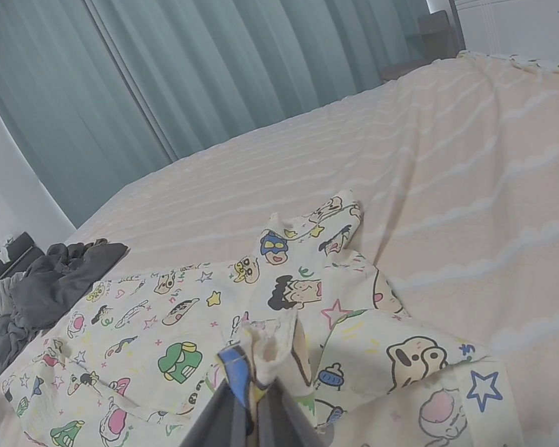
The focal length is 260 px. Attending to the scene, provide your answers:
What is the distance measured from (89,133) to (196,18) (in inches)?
47.48

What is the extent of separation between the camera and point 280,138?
906mm

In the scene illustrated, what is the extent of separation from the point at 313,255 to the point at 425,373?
0.552 feet

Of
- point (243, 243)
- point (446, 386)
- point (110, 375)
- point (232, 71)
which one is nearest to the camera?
point (446, 386)

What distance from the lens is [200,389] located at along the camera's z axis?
0.195 metres

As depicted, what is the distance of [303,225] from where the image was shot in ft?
1.191

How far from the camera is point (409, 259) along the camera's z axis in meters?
0.256

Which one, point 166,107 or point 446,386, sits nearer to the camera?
point 446,386

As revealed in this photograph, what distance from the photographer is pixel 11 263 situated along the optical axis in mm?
1494

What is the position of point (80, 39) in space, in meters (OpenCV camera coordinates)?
(-1.297, -1.291, 1.224)

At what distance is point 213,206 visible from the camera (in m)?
0.584

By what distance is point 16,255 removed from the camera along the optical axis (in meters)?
1.570

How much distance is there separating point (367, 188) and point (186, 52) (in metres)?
1.494

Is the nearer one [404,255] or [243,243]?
[404,255]

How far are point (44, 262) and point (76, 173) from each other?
1.803m

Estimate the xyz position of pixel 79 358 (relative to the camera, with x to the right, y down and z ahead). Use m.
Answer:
(-0.298, 0.204, 0.289)

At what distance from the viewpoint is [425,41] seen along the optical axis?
1122 millimetres

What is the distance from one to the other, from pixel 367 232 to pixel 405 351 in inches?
6.18

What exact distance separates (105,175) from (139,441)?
2.230m

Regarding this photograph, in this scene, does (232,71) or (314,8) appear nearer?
(314,8)

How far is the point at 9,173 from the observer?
1616 mm

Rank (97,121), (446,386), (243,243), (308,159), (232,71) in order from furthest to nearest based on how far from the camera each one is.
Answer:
(97,121), (232,71), (308,159), (243,243), (446,386)

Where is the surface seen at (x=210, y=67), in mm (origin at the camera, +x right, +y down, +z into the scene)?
(-384, -923, 1363)
